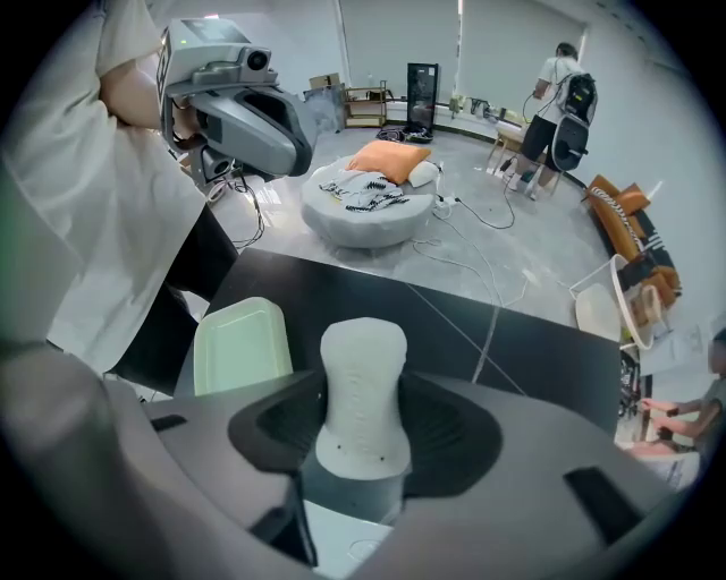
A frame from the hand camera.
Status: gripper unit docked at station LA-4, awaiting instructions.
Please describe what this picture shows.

A gripper holds a white object over a black table in a room where several people, some furniture and loose cables are visible.

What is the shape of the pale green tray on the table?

Rectangular with rounded corners

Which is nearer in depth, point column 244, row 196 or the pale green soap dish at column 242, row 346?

I'd say the pale green soap dish at column 242, row 346.

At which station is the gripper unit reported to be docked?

The gripper unit is reported to be docked at station LA-4.

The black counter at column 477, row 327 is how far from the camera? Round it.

Maybe 12 cm.

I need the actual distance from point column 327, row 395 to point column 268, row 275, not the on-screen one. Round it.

Around 12 cm, point to point.

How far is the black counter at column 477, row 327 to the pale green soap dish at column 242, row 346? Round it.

About 18 cm apart.

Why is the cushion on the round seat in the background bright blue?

The cushion on the round seat is orange, not blue.

